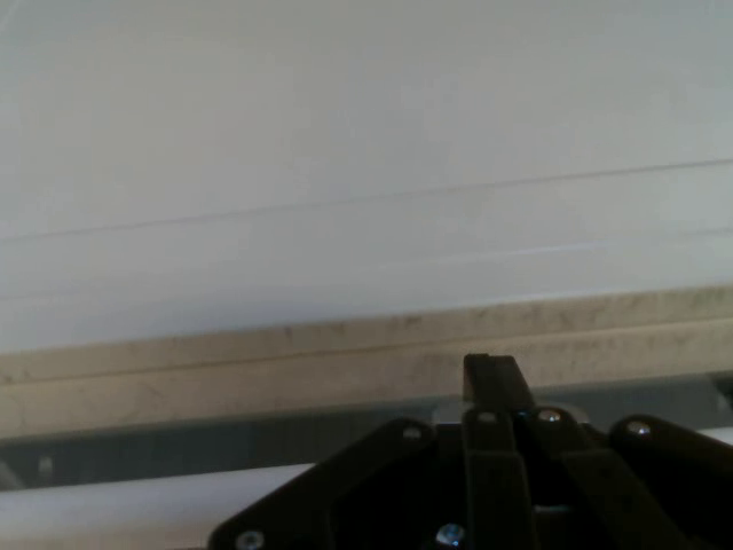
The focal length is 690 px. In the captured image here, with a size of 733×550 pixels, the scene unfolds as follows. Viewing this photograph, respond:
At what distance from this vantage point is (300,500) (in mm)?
112

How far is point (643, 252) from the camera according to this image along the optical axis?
238 mm

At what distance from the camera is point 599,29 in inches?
13.01

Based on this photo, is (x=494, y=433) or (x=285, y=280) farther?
(x=285, y=280)

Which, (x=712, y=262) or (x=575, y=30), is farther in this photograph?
(x=575, y=30)

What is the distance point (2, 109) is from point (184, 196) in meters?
0.121

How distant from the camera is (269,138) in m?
0.300

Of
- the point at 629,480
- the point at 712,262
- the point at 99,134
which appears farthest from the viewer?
the point at 99,134

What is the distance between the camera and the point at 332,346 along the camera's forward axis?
24.7 centimetres

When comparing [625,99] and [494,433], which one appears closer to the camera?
[494,433]

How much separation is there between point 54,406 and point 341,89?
0.589 ft

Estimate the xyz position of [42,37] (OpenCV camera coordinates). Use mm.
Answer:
(-174, -128, 376)

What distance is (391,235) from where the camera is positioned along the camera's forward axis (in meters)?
0.254

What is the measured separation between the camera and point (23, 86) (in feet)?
1.123

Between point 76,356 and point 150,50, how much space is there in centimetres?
18.2

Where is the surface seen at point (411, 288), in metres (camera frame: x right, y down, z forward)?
(0.015, 0.005, 0.238)

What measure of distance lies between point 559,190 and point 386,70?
0.362ft

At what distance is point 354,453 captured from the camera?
0.125 meters

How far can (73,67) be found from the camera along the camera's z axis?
351mm

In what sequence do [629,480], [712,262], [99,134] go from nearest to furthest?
[629,480] → [712,262] → [99,134]

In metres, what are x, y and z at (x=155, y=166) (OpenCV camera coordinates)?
(-0.089, -0.045, 0.293)

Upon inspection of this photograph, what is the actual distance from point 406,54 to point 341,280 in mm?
144

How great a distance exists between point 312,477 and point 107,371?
0.154 metres
